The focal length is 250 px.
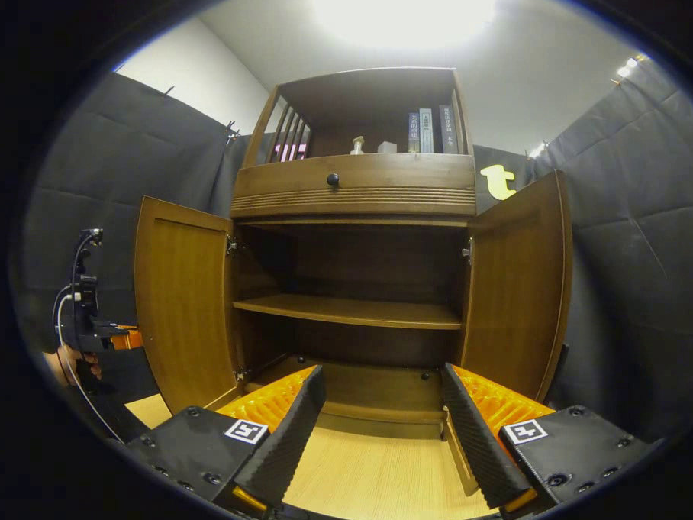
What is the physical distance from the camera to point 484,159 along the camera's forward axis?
1183mm

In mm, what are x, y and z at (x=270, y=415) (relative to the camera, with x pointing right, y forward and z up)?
(-37, 85, -77)

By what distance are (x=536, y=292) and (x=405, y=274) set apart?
65.1 cm

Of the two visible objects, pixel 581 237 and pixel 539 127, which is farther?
pixel 539 127

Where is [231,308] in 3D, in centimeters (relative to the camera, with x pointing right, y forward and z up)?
(-29.4, 55.9, -13.3)

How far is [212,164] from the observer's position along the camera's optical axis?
4.046ft

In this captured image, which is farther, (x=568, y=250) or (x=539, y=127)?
(x=539, y=127)

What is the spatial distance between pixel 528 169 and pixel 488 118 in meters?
0.494

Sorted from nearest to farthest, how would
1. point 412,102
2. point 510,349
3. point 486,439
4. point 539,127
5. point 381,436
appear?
1. point 486,439
2. point 510,349
3. point 381,436
4. point 412,102
5. point 539,127

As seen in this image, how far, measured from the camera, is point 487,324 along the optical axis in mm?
307

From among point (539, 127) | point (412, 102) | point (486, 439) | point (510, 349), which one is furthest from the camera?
point (539, 127)

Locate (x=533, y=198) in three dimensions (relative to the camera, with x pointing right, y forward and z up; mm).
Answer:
(181, 183, 72)

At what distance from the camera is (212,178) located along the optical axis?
48.78 inches

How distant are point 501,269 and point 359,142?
68.3 cm

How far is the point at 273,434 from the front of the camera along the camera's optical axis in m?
0.068

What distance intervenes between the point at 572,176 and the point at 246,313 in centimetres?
141.3

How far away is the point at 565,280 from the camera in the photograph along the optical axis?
0.441 feet

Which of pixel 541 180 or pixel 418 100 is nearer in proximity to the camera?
pixel 541 180

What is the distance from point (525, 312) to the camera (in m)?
0.196

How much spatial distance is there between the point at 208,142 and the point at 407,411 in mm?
1714

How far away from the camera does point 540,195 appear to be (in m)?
0.167

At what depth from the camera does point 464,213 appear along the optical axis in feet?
1.329

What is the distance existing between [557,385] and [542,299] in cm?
101.5
